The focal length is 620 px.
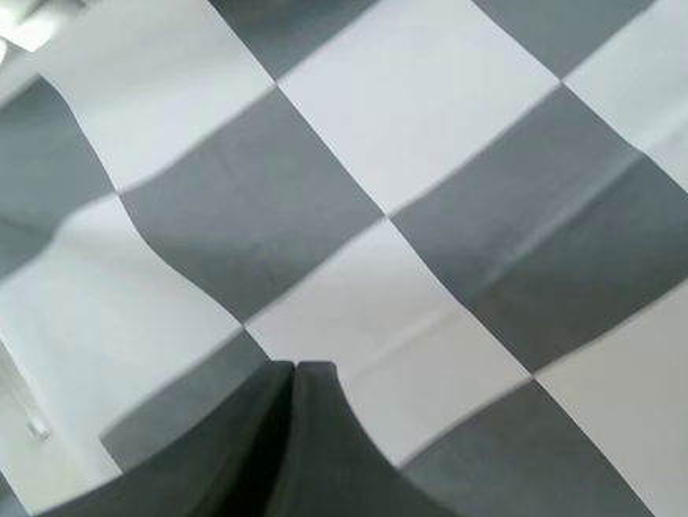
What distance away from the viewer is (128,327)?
0.466 meters

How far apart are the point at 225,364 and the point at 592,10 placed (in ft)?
1.236

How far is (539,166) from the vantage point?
429 millimetres

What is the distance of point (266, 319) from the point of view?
46.7 cm

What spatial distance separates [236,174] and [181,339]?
0.132 meters

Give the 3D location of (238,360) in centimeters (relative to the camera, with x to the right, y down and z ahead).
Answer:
(-7.8, 7.5, 46.0)

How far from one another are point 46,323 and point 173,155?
0.520 ft

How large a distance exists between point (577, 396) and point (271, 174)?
276 mm

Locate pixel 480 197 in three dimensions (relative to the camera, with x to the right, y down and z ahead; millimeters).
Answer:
(99, -44, 439)

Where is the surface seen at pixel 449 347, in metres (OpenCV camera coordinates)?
(0.075, 0.063, 0.437)

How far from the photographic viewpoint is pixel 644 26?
1.379 ft

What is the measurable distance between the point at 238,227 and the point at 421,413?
19.5 centimetres

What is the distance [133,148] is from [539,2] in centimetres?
33.1

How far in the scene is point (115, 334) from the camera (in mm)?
465

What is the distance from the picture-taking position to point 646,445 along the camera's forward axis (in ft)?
1.353

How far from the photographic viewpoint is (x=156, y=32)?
0.480 metres

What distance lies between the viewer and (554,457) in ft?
1.397

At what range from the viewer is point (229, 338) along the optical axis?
1.519 feet
